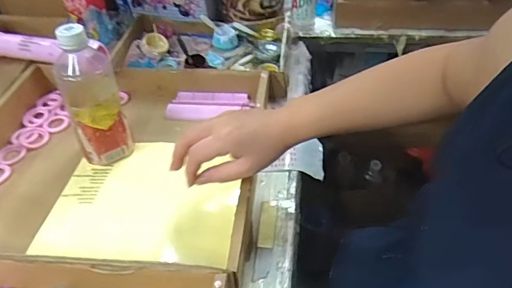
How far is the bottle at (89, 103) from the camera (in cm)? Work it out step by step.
Opposite edges: (69, 22), (113, 163)
Actual span: about 18.3 cm
Span in pixels = sqrt((113 - 69)^2 + (163 - 22)^2) = 148 px
Focal length: about 430 px
Depth = focal length * actual span / span in pixels = 430 * 18.3 / 148 = 53.2 cm
